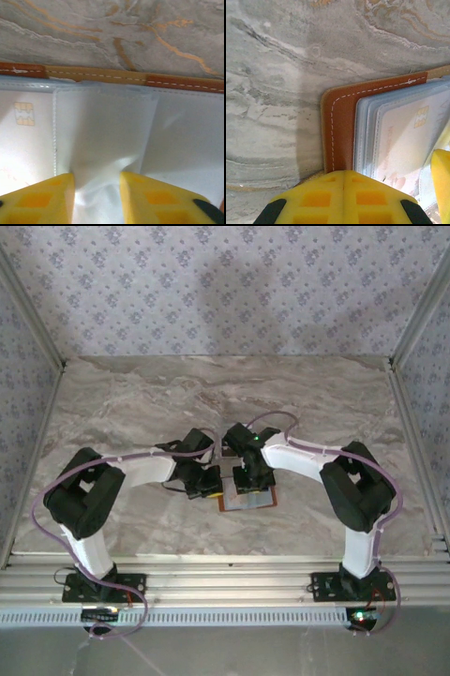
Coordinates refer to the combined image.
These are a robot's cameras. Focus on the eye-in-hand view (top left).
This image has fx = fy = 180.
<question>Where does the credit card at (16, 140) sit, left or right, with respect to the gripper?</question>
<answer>left</answer>
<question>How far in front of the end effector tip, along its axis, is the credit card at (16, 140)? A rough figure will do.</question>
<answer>1 cm</answer>
